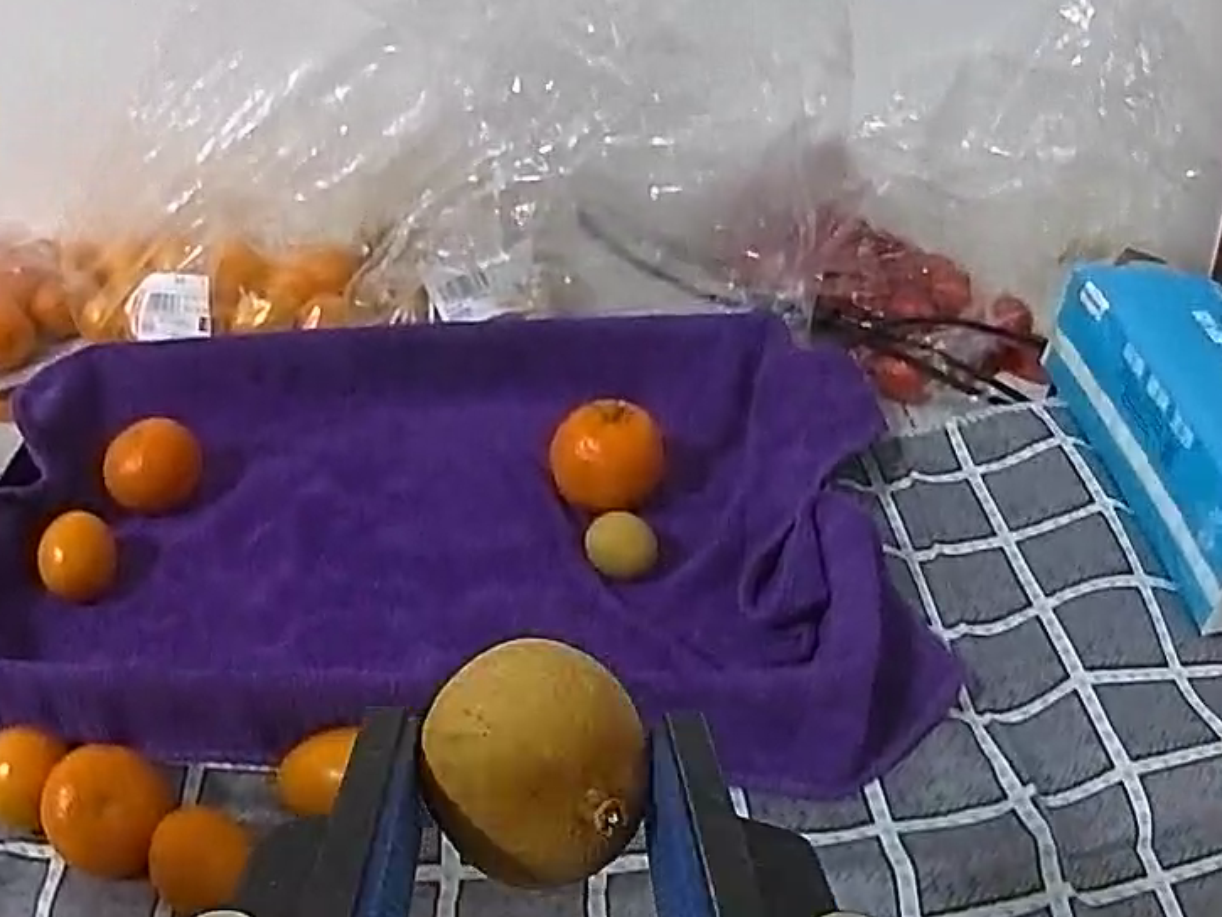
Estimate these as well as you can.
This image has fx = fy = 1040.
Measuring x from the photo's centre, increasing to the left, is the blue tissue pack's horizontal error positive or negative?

negative

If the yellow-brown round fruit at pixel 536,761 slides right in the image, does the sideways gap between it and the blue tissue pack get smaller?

yes

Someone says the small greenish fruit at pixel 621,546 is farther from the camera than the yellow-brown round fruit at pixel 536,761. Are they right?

yes

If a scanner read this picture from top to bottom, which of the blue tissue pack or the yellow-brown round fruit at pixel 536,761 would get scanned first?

the blue tissue pack

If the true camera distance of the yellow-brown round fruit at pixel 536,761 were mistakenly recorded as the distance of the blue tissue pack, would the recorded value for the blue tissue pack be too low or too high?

too low

